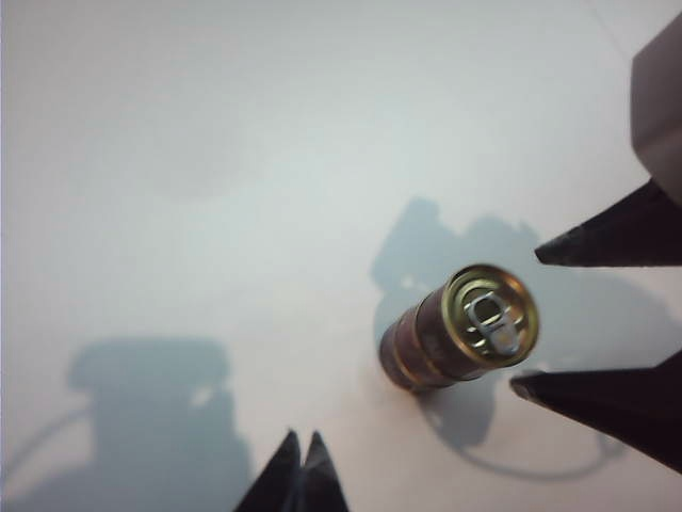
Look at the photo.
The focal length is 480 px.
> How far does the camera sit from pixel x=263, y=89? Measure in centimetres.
Approximately 39.3 cm.
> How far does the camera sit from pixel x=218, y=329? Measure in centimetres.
Approximately 32.3 cm.
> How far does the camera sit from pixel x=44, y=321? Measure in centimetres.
Approximately 30.3 cm.
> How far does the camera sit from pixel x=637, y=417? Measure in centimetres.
Approximately 17.5 cm.
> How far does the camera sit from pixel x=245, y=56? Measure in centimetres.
Approximately 39.9 cm.
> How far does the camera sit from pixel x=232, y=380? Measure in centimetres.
Approximately 31.5 cm.
